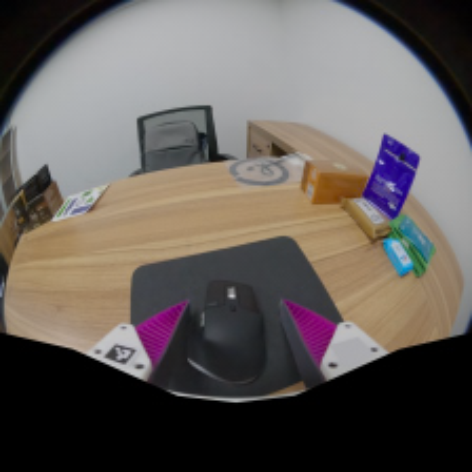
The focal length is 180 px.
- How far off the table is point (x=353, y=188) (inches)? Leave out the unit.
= 1.5
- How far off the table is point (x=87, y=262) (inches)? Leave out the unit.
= 0.0
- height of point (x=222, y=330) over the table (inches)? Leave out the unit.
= 1.6
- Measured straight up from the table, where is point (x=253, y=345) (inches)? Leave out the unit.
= 1.1
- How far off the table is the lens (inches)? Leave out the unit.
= 8.2
